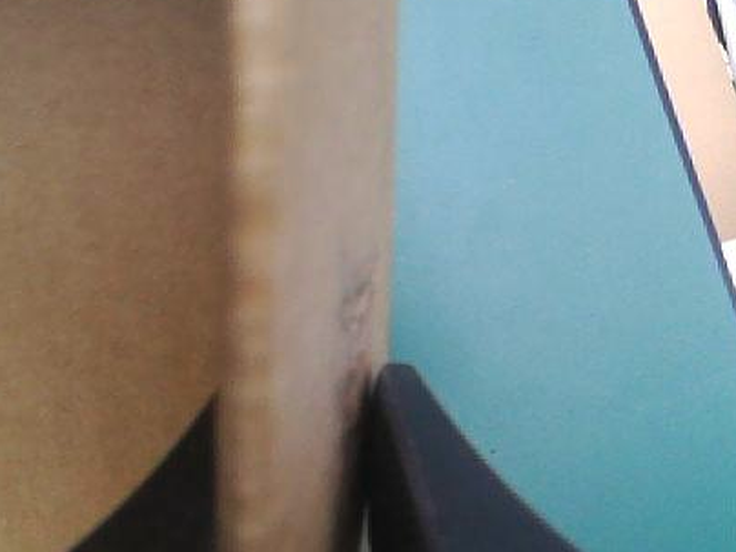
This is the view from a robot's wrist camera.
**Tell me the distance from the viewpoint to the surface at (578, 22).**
roughly 25.8 centimetres

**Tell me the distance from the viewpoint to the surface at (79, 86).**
roughly 15.9 centimetres

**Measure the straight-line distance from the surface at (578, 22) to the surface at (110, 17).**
roughly 15.0 centimetres

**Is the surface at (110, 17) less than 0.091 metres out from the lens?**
no

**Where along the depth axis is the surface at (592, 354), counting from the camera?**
roughly 25.9 centimetres

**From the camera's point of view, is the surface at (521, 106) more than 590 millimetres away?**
no

